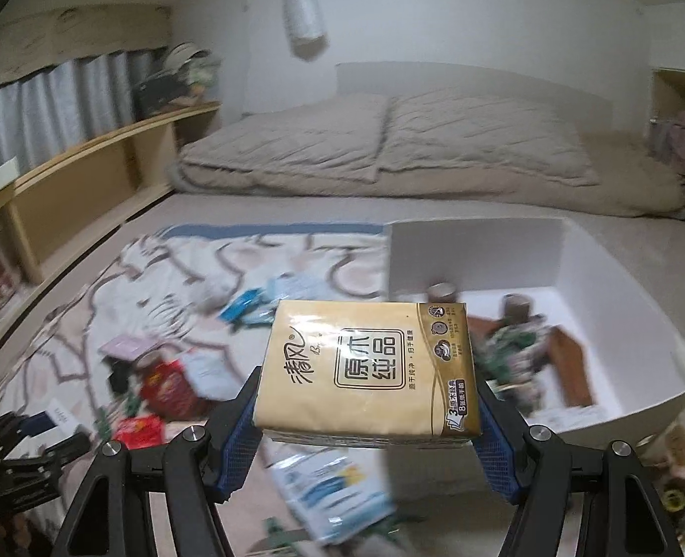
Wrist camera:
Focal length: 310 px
How far into the scene is the surface at (338, 36), counting from the camera?
Answer:
about 935 millimeters
For this image, is the surface at (581, 285) less than 670 millimeters away from the camera? Answer yes or no.
Answer:
yes
Which one is closer to the lens, the surface at (579, 409) or the surface at (607, 198), in this image?
Answer:
the surface at (579, 409)
How far is it from the surface at (261, 135) over to the surface at (581, 285)?
Answer:
about 983 millimeters
Distance of the surface at (261, 135) from the lens?
Answer:
about 933 millimeters
